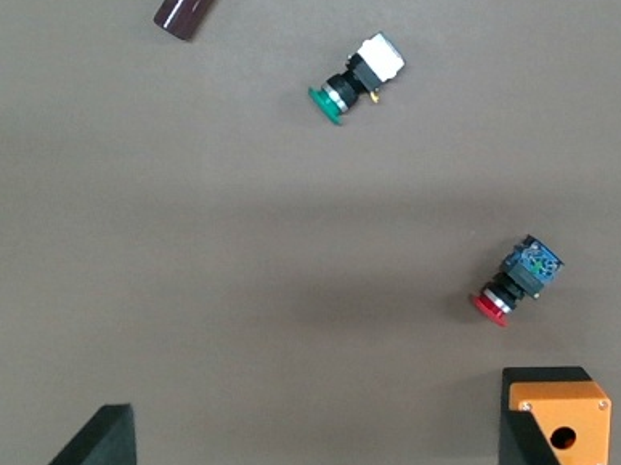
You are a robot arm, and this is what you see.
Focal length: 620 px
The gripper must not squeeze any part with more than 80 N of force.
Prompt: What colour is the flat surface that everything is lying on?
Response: Greyish brown

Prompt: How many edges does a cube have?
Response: A cube has twelve edges.

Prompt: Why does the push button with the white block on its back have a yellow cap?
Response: Its cap is green, not yellow.

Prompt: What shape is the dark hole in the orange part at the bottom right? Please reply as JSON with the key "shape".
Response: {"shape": "round"}

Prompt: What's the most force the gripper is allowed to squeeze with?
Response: 80 N

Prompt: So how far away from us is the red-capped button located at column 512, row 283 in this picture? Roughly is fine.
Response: about 532 mm

